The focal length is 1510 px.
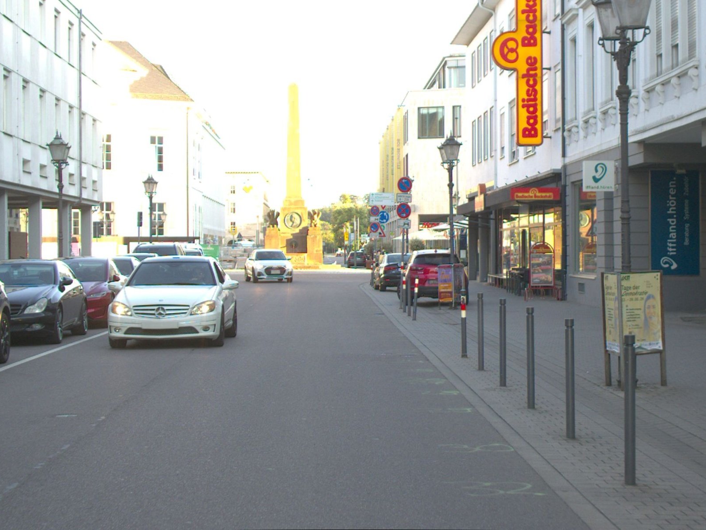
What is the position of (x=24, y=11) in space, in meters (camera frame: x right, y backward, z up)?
(-11.02, -50.77, 8.46)

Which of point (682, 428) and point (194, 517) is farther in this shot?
point (682, 428)

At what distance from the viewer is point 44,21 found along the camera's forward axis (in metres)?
54.0

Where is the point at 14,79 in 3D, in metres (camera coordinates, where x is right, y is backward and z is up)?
(-10.90, -48.68, 5.93)

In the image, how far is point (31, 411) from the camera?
544 inches

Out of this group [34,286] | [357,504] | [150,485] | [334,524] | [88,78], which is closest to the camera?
[334,524]

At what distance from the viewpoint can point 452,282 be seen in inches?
1602

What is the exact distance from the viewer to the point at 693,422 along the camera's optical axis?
13492 mm

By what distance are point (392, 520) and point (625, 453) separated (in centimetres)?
354

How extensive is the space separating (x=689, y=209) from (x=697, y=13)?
6.95m

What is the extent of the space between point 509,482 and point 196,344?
530 inches

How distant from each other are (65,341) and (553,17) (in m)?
24.9

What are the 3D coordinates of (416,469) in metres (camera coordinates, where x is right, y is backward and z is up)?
(0.44, -10.46, -1.40)

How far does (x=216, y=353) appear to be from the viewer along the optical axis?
68.8 ft

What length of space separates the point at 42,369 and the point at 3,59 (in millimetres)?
30625

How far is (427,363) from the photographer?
65.1 feet

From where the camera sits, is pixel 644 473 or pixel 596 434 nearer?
pixel 644 473

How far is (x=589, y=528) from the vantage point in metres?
8.36

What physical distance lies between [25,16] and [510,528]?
148 ft

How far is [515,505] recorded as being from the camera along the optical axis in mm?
9147

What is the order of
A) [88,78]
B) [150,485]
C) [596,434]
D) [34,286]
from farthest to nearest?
[88,78], [34,286], [596,434], [150,485]

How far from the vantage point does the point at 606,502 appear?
366 inches

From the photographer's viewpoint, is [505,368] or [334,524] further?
[505,368]
